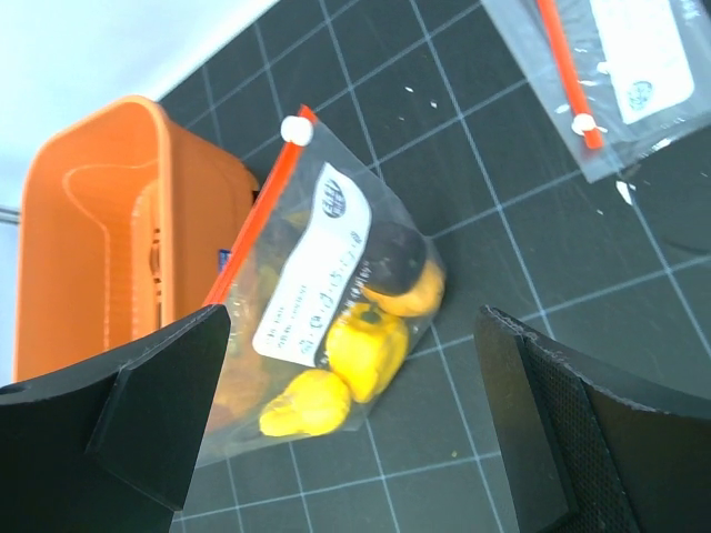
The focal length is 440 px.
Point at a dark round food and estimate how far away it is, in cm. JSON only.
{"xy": [396, 249], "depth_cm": 34.5}
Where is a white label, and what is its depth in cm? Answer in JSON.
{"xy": [319, 267], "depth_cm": 29.3}
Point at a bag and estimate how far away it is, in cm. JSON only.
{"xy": [329, 285], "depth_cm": 30.5}
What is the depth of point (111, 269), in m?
0.62
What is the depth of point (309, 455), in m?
0.50
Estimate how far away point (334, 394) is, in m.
0.40
